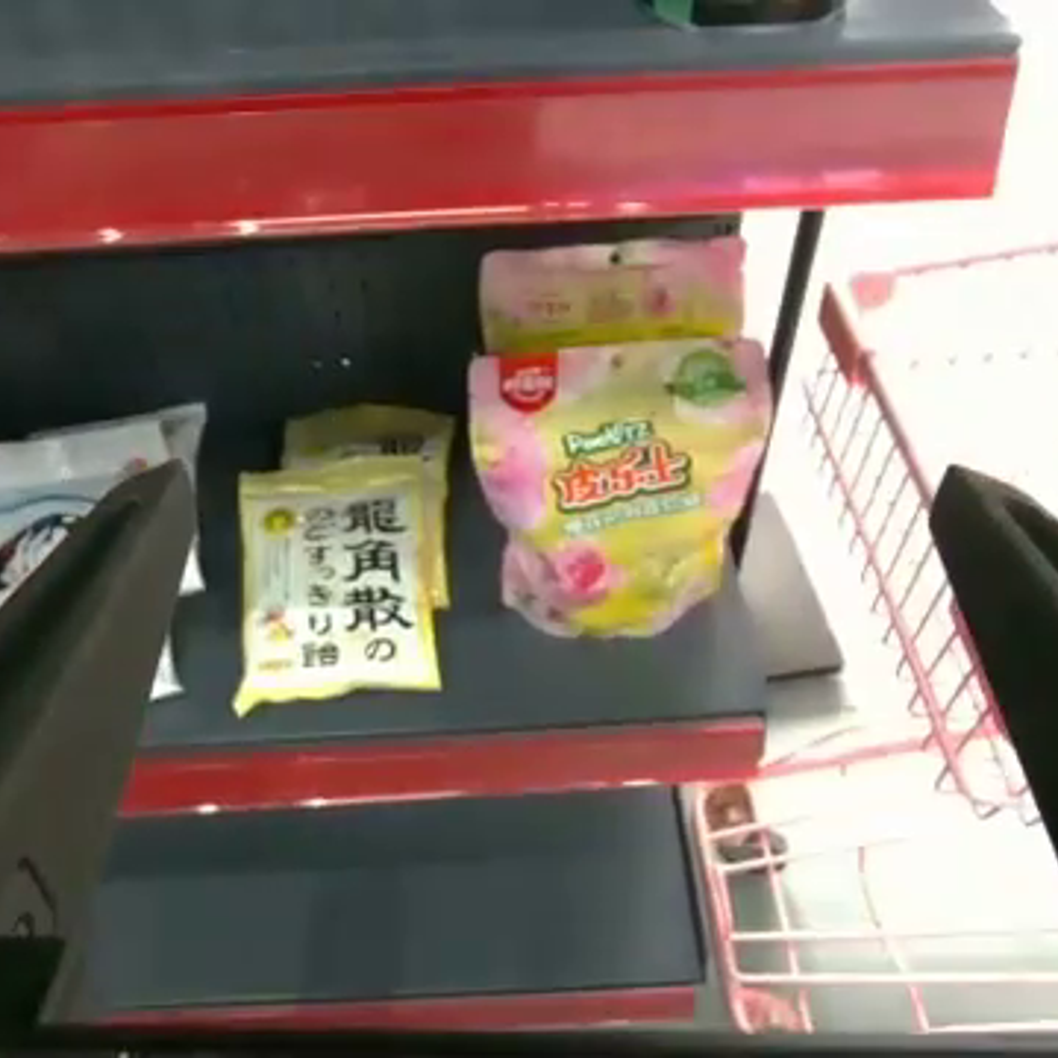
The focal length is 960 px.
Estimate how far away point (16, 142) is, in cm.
27.3
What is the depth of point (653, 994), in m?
0.876
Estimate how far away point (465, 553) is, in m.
0.694
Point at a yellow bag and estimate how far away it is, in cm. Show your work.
Location: (342, 618)
Edges: (246, 590), (421, 577)
Span in the image = √((421 - 246)² + (590 - 577)²) = 175 px
Real span ≈ 11.8 cm
Distance from the camera = focal length · real span / span in the image = 960 · 11.8 / 175 = 64.7 cm
